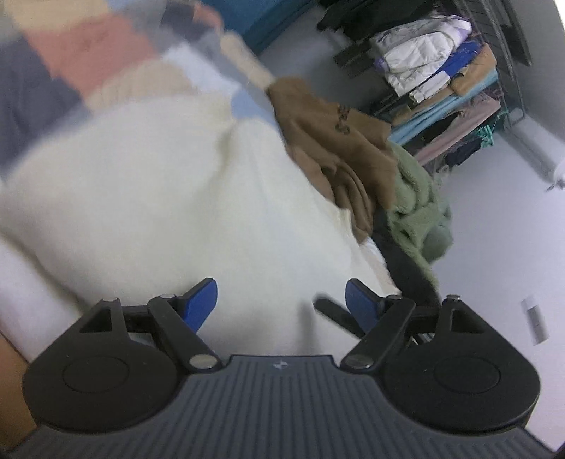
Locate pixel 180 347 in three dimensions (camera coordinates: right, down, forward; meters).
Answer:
(-0.029, 0.034, 0.067)

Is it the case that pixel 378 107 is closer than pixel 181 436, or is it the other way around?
pixel 181 436

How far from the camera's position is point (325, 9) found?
1.792 meters

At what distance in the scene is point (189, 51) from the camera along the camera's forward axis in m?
0.512

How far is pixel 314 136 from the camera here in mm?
615

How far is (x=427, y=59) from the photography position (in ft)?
3.997

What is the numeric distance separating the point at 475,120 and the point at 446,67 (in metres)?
0.616

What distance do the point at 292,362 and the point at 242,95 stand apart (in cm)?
62.4

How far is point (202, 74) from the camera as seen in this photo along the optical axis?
50.0 centimetres

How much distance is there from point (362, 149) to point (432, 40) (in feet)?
4.244

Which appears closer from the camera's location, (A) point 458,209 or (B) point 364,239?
(B) point 364,239

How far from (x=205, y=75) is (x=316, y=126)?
11.38 inches

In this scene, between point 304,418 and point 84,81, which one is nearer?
point 304,418

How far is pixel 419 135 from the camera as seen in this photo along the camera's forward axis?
1.923m

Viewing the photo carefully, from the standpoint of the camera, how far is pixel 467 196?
2.179m

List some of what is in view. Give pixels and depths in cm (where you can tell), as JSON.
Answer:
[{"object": "large fluffy white garment", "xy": [152, 197]}, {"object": "tan garment", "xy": [332, 141], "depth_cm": 61.5}, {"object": "green fleece", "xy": [416, 204], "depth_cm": 88.8}]

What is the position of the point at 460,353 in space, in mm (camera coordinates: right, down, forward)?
(49, 35, 55)

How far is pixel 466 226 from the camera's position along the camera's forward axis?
6.719 ft
